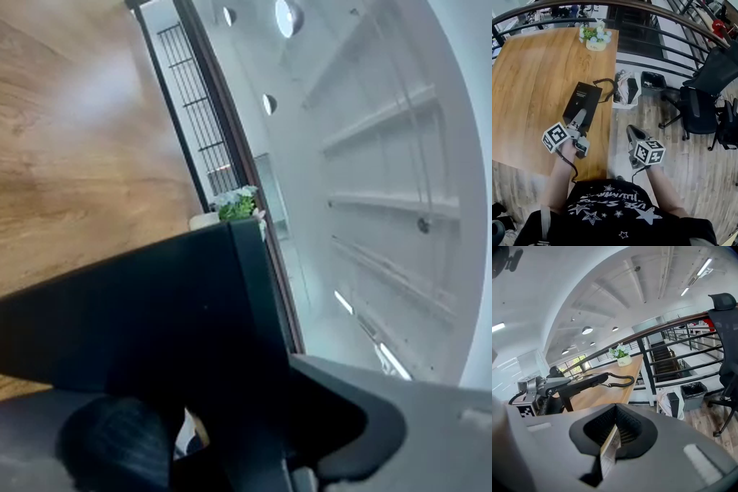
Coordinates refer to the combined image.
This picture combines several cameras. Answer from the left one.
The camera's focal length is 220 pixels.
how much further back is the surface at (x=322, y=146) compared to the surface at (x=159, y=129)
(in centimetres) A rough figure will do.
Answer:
493
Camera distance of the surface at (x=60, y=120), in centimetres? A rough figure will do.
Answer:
16
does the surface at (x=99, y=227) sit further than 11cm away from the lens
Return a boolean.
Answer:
true
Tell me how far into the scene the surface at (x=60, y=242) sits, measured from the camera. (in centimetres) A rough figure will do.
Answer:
14
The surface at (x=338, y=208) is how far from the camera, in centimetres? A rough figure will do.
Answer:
565
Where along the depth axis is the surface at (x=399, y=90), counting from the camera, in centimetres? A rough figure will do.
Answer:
240
